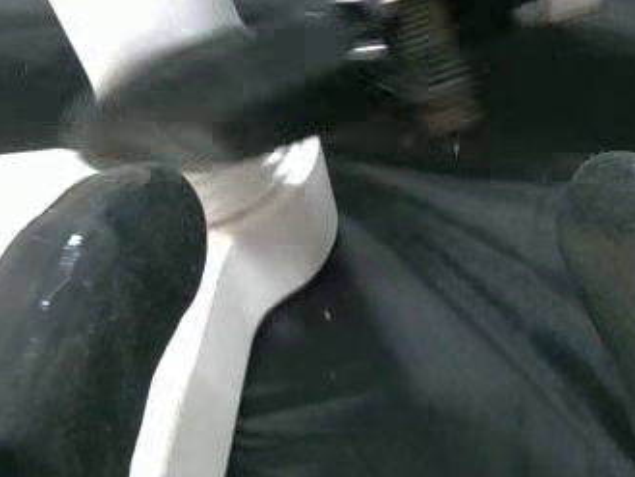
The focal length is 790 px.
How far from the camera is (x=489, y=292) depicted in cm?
20.9

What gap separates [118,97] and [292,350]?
0.085m

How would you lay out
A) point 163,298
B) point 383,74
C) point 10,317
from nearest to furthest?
point 10,317
point 163,298
point 383,74

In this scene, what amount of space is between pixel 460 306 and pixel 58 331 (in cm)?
15.5

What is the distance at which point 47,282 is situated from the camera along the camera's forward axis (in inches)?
2.72

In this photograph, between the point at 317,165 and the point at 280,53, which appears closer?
the point at 280,53

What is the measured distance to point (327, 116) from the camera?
0.153m

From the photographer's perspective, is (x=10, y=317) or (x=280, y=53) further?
(x=280, y=53)

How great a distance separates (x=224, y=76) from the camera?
0.151 meters

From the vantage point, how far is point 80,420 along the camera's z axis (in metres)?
0.065

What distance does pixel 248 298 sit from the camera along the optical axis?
0.687 ft

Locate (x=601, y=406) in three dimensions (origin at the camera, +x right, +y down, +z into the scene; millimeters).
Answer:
(65, 38, 184)

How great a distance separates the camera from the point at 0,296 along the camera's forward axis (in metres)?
0.068

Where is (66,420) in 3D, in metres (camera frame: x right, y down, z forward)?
(-0.020, 0.014, 0.063)

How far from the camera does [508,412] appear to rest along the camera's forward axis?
0.188 m

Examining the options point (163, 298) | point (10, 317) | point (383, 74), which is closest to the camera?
point (10, 317)

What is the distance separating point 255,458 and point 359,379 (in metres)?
0.032

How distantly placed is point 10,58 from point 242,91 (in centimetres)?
18.3

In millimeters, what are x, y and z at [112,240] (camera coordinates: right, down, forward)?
(-20, 0, 77)

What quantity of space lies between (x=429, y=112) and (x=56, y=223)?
3.44 inches

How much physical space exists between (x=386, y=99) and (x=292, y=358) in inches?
3.41

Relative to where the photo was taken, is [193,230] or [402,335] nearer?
[193,230]

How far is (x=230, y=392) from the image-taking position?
0.641ft
